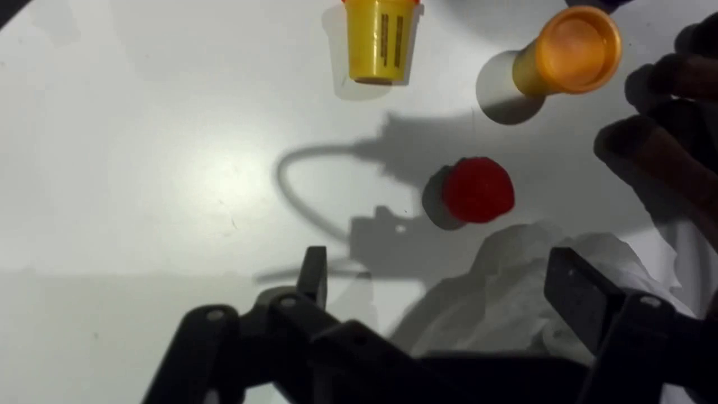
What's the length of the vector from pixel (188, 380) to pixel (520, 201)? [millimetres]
277

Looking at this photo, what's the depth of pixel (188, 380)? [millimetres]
85

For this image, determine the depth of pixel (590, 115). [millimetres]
308

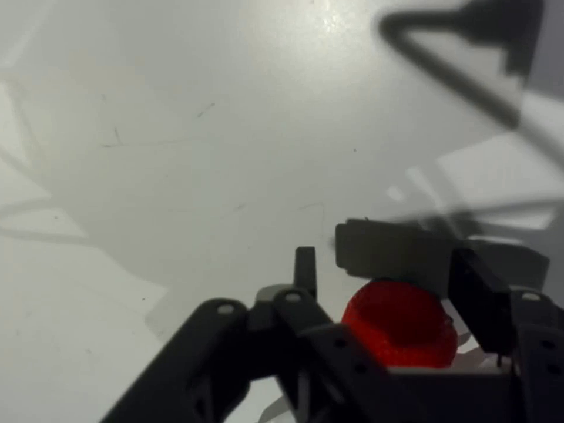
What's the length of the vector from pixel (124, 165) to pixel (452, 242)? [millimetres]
160

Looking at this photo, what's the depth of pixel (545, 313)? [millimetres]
113

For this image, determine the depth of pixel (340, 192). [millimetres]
184

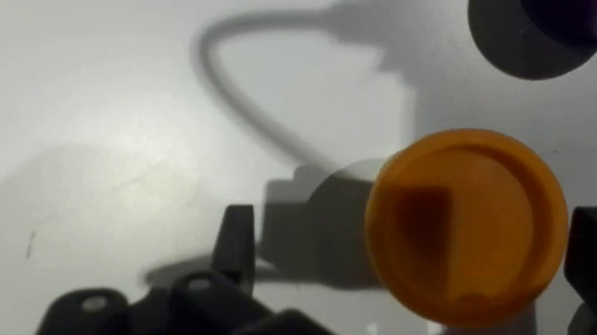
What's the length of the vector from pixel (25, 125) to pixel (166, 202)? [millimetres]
57

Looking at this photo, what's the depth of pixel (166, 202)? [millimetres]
212

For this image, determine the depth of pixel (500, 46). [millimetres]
202

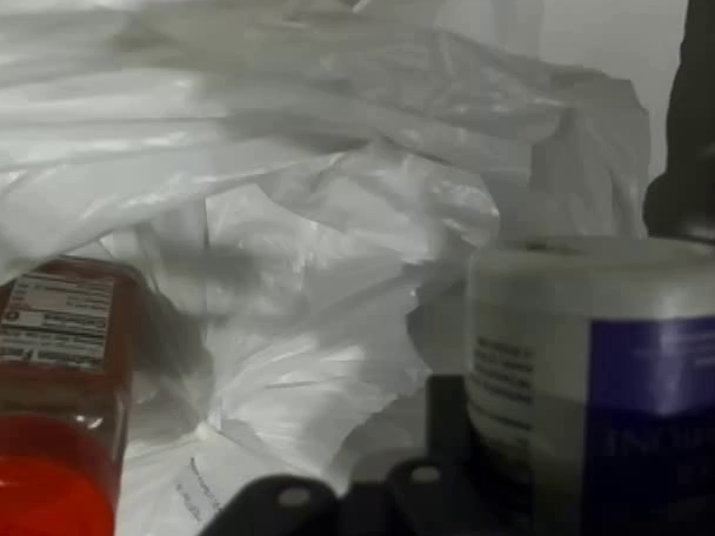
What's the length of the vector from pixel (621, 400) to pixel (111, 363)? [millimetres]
147

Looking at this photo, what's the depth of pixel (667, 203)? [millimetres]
312

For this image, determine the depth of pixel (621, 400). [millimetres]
127

